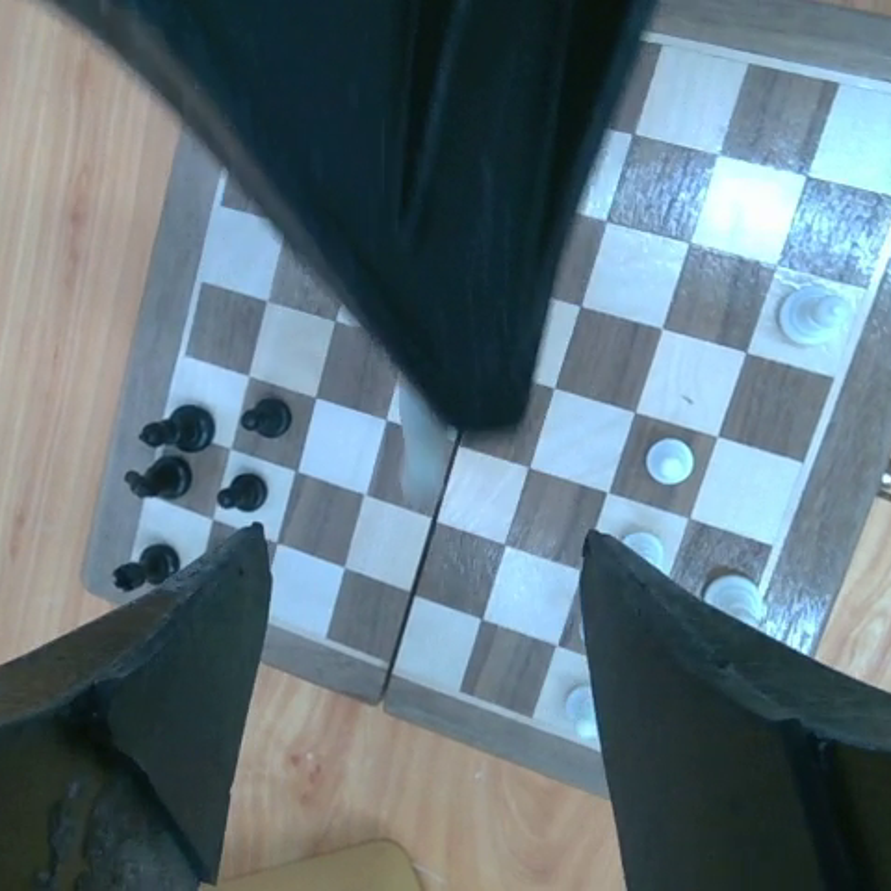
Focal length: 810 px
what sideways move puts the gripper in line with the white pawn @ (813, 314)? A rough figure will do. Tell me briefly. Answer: It's 124 millimetres to the right.
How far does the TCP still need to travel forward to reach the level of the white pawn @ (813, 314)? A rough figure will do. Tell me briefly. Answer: 116 millimetres ahead.
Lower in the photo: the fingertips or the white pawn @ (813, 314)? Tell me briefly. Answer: In the photo, the fingertips appear lower than the white pawn @ (813, 314).
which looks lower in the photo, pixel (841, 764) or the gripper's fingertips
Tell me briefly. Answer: Pixel (841, 764) is lower in the photo.
